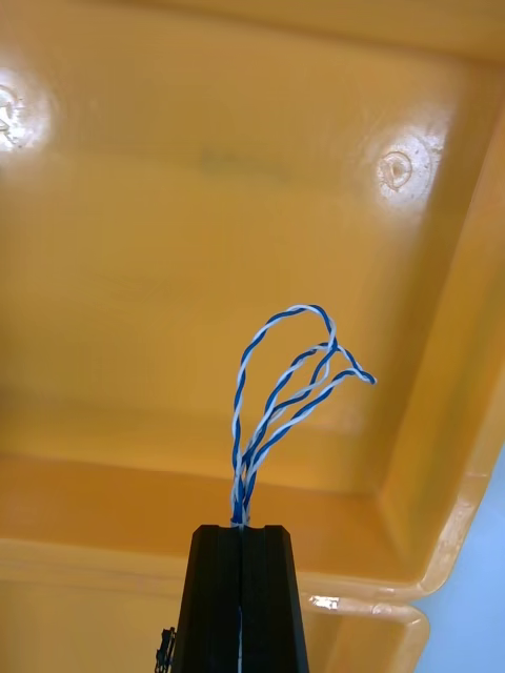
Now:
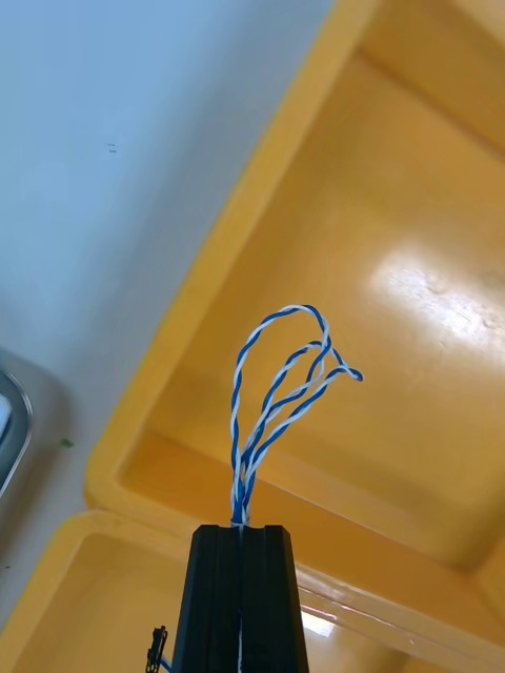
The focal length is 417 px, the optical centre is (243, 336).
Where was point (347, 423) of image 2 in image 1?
[139, 382]
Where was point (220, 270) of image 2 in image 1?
out of view
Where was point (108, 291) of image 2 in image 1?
out of view
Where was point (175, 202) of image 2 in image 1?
out of view
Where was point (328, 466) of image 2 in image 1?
[146, 431]
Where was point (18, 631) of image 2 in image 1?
out of view
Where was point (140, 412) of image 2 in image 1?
out of view
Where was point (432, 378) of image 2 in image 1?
[206, 303]
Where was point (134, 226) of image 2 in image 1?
out of view
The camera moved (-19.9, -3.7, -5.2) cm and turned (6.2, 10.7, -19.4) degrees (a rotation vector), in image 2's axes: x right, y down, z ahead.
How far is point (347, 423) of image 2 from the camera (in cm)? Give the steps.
Same point in image 1: (139, 382)
Lens distortion: small
Corrected for the turn = (139, 382) rotated by (-6.2, -10.7, 19.4) degrees = (32, 378)
Parallax in x = 32 - 347 = -315 px
Pixels from centre = 32 - 243 = -211 px
Depth = (focal length · move right - pixels from centre · move ahead) / parallax = (417 · (-19.9) - (-211) · (-5.2)) / (-315) = (-8298.3 - 1097.2) / (-315) = -9395.5 / (-315) = 29.8 cm
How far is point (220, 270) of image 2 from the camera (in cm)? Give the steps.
Same point in image 1: out of view, so can't triangulate
Estimated depth ≈ 19.4 cm
